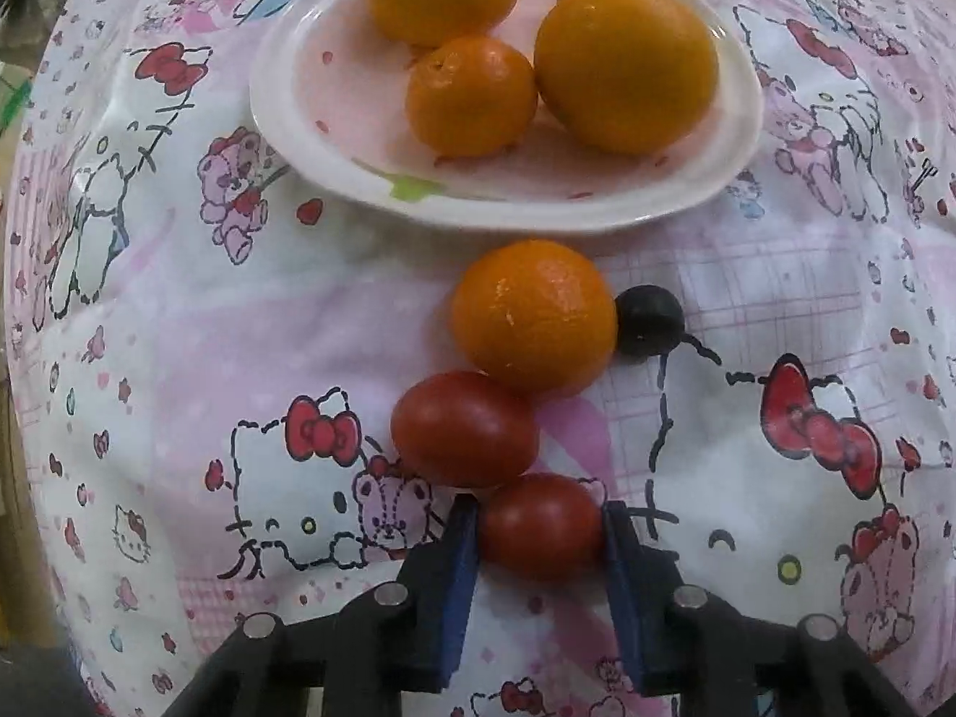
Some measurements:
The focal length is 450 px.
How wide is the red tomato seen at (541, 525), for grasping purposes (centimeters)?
3.1
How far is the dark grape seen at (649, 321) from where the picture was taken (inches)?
4.7
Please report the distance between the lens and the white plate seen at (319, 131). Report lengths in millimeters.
114
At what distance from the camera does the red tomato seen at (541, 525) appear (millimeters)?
103
